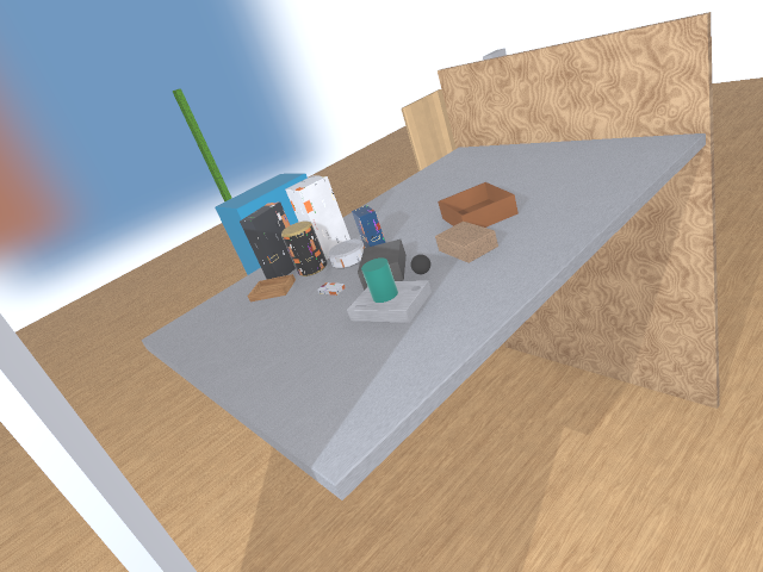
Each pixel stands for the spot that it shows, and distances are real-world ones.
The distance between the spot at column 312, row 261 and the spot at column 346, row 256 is 8 cm.
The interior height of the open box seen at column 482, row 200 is 4 cm.
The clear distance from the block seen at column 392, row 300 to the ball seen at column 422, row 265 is 5 cm.
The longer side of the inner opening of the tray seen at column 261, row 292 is 8 cm.
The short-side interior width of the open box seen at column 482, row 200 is 12 cm.
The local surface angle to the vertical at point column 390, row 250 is 90°.
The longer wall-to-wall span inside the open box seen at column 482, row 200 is 13 cm.
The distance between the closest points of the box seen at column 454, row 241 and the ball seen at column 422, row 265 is 5 cm.
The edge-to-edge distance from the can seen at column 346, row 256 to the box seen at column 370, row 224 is 1 cm.
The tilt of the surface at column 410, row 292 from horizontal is 6°.
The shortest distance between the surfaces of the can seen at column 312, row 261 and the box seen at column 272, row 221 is 2 cm.
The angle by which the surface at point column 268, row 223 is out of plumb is 0°.
